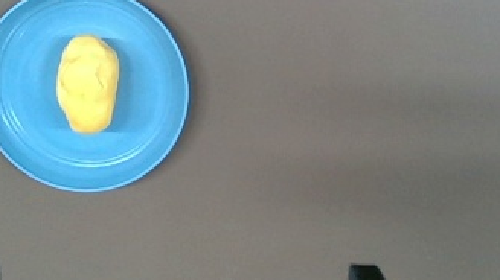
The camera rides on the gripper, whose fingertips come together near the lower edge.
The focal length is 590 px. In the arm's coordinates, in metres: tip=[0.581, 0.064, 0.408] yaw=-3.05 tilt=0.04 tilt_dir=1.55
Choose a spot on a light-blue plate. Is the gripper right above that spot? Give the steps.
Light-blue plate: at (23, 116)
Where the gripper would land: (205, 60)
Gap right in the image ≈ -0.174 m
Gap up in the image ≈ -0.050 m
Image right, in the arm's axes = (cos(yaw), sin(yaw)) = (cos(-3.05), sin(-3.05)) = (-0.996, -0.091)
Image up, in the arm's axes = (-sin(yaw), cos(yaw)) = (0.091, -0.996)
Move = gap right · image right + gap up · image up = -0.174 · (-0.996, -0.091) + (-0.050) · (0.091, -0.996) = (0.169, 0.066) m
New position = tip + move = (0.581, 0.064) + (0.169, 0.066) = (0.750, 0.130) m
Length of the move = √(0.169² + 0.066²) = 0.181 m
Lined up (within 0.02 m)? 0.181 ≥ 0.02, so no
